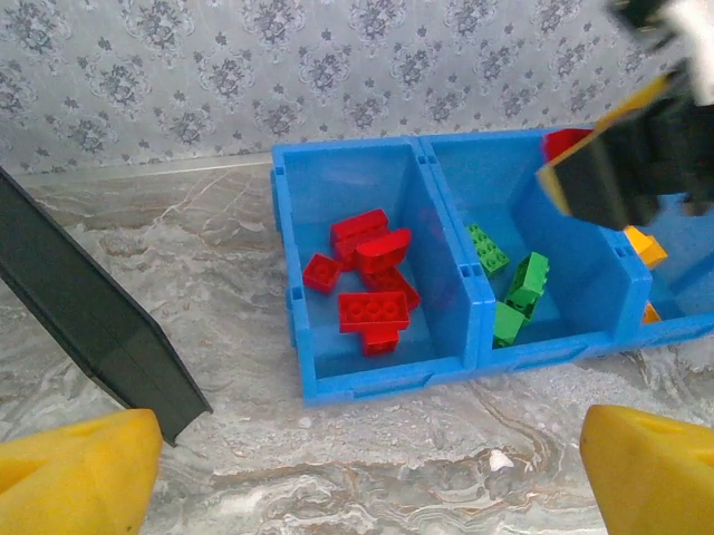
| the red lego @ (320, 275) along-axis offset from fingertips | 34.4 centimetres. |
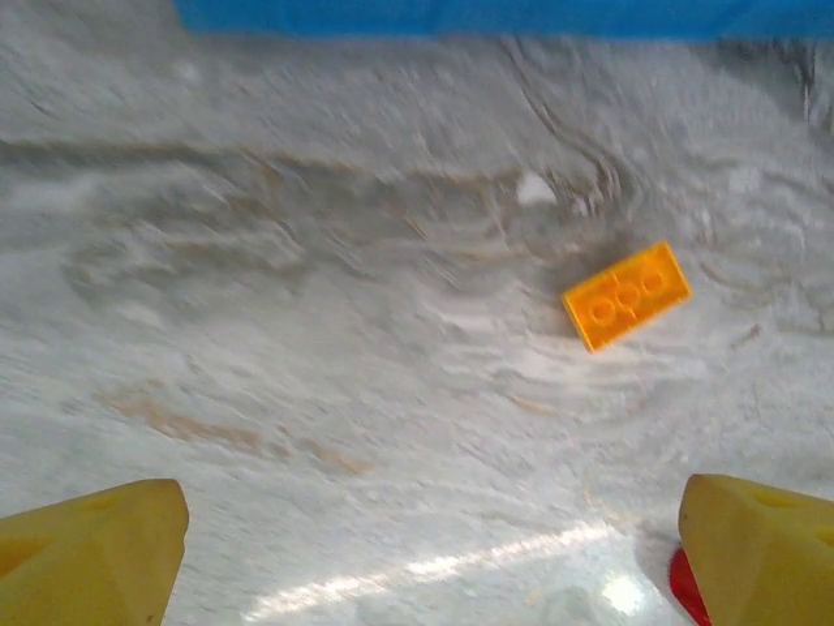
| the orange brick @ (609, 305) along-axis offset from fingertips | 16.0 centimetres. |
